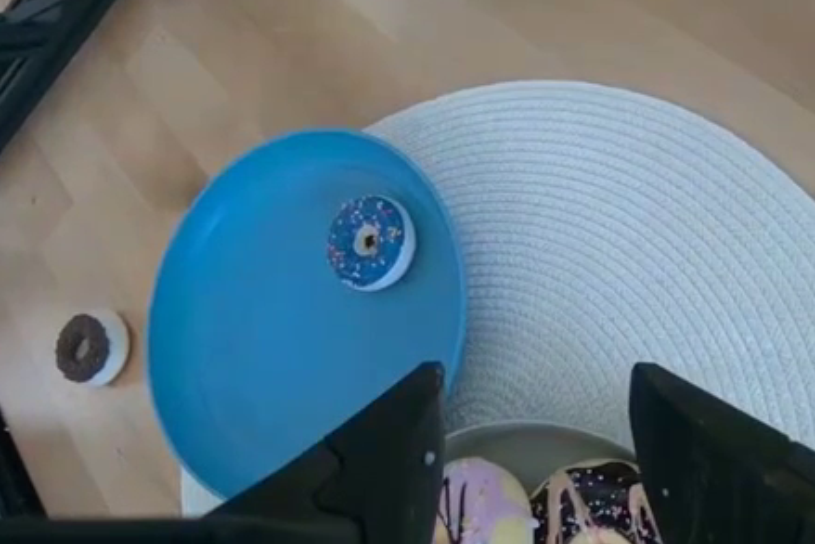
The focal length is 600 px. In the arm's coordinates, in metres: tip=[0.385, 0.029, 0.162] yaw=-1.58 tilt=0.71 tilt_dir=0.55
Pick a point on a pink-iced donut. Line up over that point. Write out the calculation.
Pink-iced donut: pixel (481, 518)
Spot straight below the gripper: (685, 410)
Gap right in the picture: about -0.071 m
Gap up in the picture: about -0.042 m
Picture right, in the arm's axes = (cos(yaw), sin(yaw)) = (cos(-1.58), sin(-1.58)) = (-0.009, -1.000)
Picture up, in the arm's axes = (-sin(yaw), cos(yaw)) = (1.000, -0.009)
Move = gap right * picture right + gap up * picture up = -0.071 * (-0.009, -1.000) + (-0.042) * (1.000, -0.009) = (-0.041, 0.071) m
New position = tip + move = (0.385, 0.029) + (-0.041, 0.071) = (0.344, 0.100) m
Length of the move = sqrt((-0.041)^2 + 0.071^2) = 0.082 m
Lined up to begin with (within 0.02 m)? 0.082 >= 0.02, so no
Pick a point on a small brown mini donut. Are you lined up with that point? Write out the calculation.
Small brown mini donut: pixel (84, 348)
Spot straight below the gripper: (685, 410)
Gap right in the picture: about -0.378 m
Gap up in the picture: about 0.043 m
Picture right, in the arm's axes = (cos(yaw), sin(yaw)) = (cos(-1.58), sin(-1.58)) = (-0.009, -1.000)
Picture up, in the arm's axes = (-sin(yaw), cos(yaw)) = (1.000, -0.009)
Move = gap right * picture right + gap up * picture up = -0.378 * (-0.009, -1.000) + 0.043 * (1.000, -0.009) = (0.046, 0.378) m
New position = tip + move = (0.385, 0.029) + (0.046, 0.378) = (0.431, 0.407) m
Length of the move = sqrt(0.046^2 + 0.378^2) = 0.381 m
Lined up (within 0.02 m)? 0.381 >= 0.02, so no
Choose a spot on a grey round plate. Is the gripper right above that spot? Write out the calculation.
Grey round plate: pixel (515, 440)
Spot straight below the gripper: (685, 410)
Gap right in the picture: about -0.075 m
Gap up in the picture: about -0.014 m
Picture right, in the arm's axes = (cos(yaw), sin(yaw)) = (cos(-1.58), sin(-1.58)) = (-0.009, -1.000)
Picture up, in the arm's axes = (-sin(yaw), cos(yaw)) = (1.000, -0.009)
Move = gap right * picture right + gap up * picture up = -0.075 * (-0.009, -1.000) + (-0.014) * (1.000, -0.009) = (-0.013, 0.075) m
New position = tip + move = (0.385, 0.029) + (-0.013, 0.075) = (0.372, 0.104) m
Length of the move = sqrt((-0.013)^2 + 0.075^2) = 0.076 m
Lined up (within 0.02 m)? 0.076 >= 0.02, so no
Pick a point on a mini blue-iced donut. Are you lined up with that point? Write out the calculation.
Mini blue-iced donut: pixel (368, 240)
Spot straight below the gripper: (685, 410)
Gap right in the picture: about -0.150 m
Gap up in the picture: about 0.088 m
Picture right, in the arm's axes = (cos(yaw), sin(yaw)) = (cos(-1.58), sin(-1.58)) = (-0.009, -1.000)
Picture up, in the arm's axes = (-sin(yaw), cos(yaw)) = (1.000, -0.009)
Move = gap right * picture right + gap up * picture up = -0.150 * (-0.009, -1.000) + 0.088 * (1.000, -0.009) = (0.089, 0.149) m
New position = tip + move = (0.385, 0.029) + (0.089, 0.149) = (0.474, 0.178) m
Length of the move = sqrt(0.089^2 + 0.149^2) = 0.174 m
Lined up (within 0.02 m)? 0.174 >= 0.02, so no
